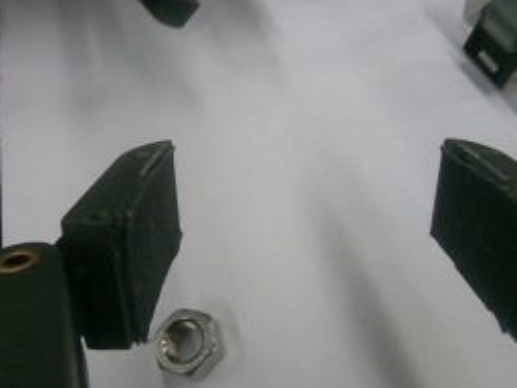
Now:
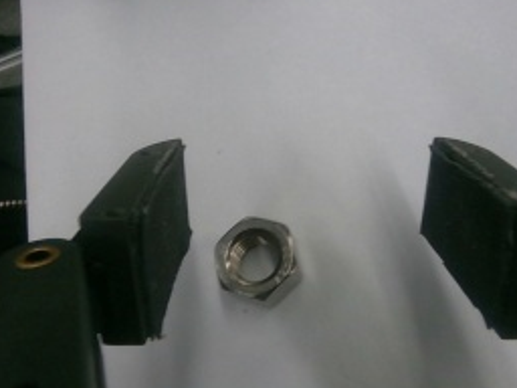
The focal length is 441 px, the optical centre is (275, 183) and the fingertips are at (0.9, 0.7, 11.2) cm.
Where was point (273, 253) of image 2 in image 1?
[200, 336]
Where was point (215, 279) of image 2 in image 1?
[155, 361]
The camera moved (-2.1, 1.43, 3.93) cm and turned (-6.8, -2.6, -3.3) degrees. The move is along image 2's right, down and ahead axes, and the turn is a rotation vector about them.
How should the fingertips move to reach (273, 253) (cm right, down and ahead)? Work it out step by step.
Match in image 1: (200, 336)
Lens distortion: small
With the camera's turn undone = (200, 336) rotated by (6.8, 2.6, 3.3) degrees = (216, 275)
Parallax in x = 216 − 273 = -57 px
Pixels from centre = 216 − 275 = -59 px
Depth = (focal length × move right − pixels from centre × move ahead) / parallax = (441 × (-2.1) − (-59) × 3.93) / (-57) = (-926.1 − (-231.87)) / (-57) = -694.23 / (-57) = 12.2 cm
Right of the camera = (x − centre x) × depth / focal length = (273 − 275) × 12.2 / 441 = -0.1 cm
Down from the camera = (y − centre y) × depth / focal length = (253 − 183) × 12.2 / 441 = 1.9 cm
Offset = (right, down, depth) − fingertips = (-0.1, 1.9, 12.2) − (0.9, 0.7, 11.2) = (-1.0, 1.2, 1.0) cm
Between the fingers? maybe
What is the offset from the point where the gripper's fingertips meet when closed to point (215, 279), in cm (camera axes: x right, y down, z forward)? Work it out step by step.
Match in image 1: (155, 361)
Lens distortion: small
With the camera's turn undone = (155, 361) rotated by (6.8, 2.6, 3.3) degrees = (172, 295)
Parallax in x = 172 − 215 = -43 px
Pixels from centre = 172 − 275 = -103 px
Depth = (focal length × move right − pixels from centre × move ahead) / parallax = (441 × (-2.1) − (-103) × 3.93) / (-43) = (-926.1 − (-404.79)) / (-43) = -521.31 / (-43) = 12.1 cm
Right of the camera = (x − centre x) × depth / focal length = (215 − 275) × 12.1 / 441 = -1.6 cm
Down from the camera = (y − centre y) × depth / focal length = (279 − 183) × 12.1 / 441 = 2.6 cm
Offset = (right, down, depth) − fingertips = (-1.6, 2.6, 12.1) − (0.9, 0.7, 11.2) = (-2.5, 1.9, 0.9) cm
Between the fingers? no
